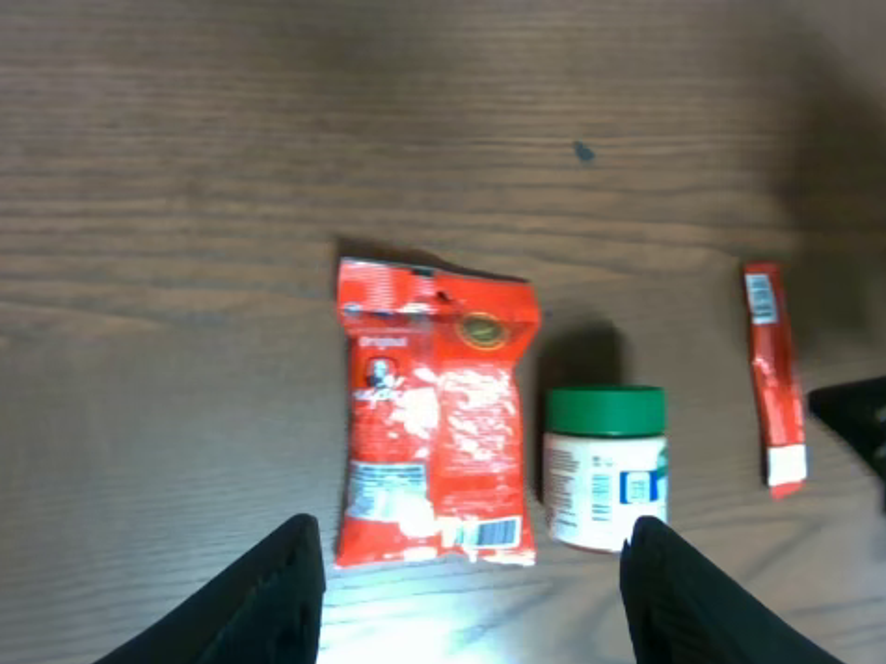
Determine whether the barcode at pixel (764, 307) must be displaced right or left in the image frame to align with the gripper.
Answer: Left
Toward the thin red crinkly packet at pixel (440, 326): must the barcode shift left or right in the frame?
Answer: Left
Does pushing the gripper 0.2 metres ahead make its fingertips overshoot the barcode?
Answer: No
